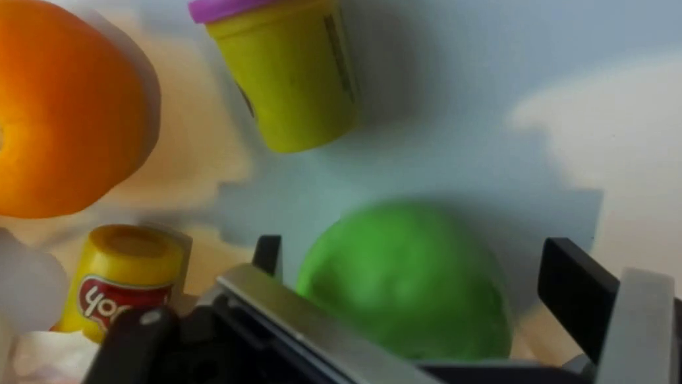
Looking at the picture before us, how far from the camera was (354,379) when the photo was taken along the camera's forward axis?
0.08m

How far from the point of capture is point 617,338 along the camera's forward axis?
9.6cm

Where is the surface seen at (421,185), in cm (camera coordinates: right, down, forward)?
(3.4, -0.3, 20.5)

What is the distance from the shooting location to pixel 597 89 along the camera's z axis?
18.8 cm

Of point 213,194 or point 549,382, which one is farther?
point 213,194

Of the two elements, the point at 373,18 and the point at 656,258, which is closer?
the point at 373,18

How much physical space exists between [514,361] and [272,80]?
102 mm

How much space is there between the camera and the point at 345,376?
0.08 m

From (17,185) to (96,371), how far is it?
9.7 cm

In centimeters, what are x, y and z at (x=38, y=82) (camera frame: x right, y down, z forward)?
(-9.3, -3.4, 14.4)

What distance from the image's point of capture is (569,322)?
148 millimetres

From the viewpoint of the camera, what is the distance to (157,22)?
18.5 centimetres

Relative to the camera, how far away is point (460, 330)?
6.04 inches

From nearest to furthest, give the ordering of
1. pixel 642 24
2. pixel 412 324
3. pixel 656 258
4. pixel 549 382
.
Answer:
pixel 549 382 → pixel 412 324 → pixel 642 24 → pixel 656 258

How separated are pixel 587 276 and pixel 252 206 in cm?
13.0

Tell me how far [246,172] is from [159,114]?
4.3 centimetres

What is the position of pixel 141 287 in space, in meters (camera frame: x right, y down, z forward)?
(-0.077, 0.037, 0.185)

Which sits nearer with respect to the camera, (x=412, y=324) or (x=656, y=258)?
(x=412, y=324)

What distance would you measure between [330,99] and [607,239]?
0.14 metres

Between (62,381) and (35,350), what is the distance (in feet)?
0.05

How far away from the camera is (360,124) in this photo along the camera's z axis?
197 mm

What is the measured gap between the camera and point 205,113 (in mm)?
196

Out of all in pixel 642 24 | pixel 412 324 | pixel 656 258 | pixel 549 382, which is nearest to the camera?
pixel 549 382
